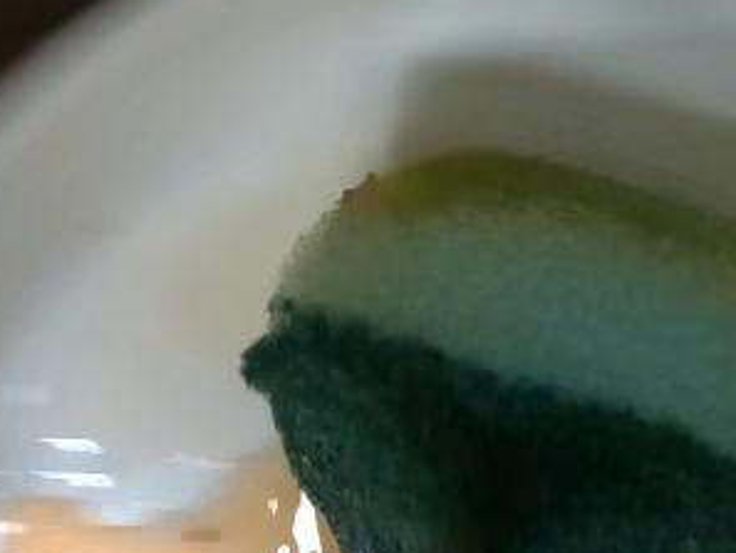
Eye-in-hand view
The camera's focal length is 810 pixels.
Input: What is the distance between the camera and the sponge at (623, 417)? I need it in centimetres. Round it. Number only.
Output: 8
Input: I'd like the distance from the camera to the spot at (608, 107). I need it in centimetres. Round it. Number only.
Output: 8
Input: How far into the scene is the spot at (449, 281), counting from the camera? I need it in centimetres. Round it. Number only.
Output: 8
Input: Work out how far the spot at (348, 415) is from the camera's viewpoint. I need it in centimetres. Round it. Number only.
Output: 9
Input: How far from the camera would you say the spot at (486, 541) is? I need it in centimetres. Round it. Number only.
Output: 8
